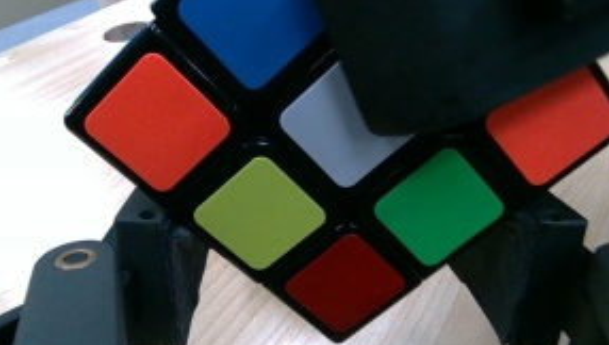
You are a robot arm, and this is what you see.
Next: the spot at pixel x=73, y=175 or the cube at x=258, y=209, which is closer to the camera?
=> The cube at x=258, y=209.
Which is nearer to the camera, would you say: the spot at pixel x=139, y=224 or the spot at pixel x=595, y=165?
=> The spot at pixel x=139, y=224.
What's the camera depth reading for the spot at pixel x=231, y=120, in m? No need to be exact.
=> 0.08 m.
Between the spot at pixel x=595, y=165 and the cube at x=258, y=209, what's the distance, in m? No need to be exact.
=> 0.23 m.
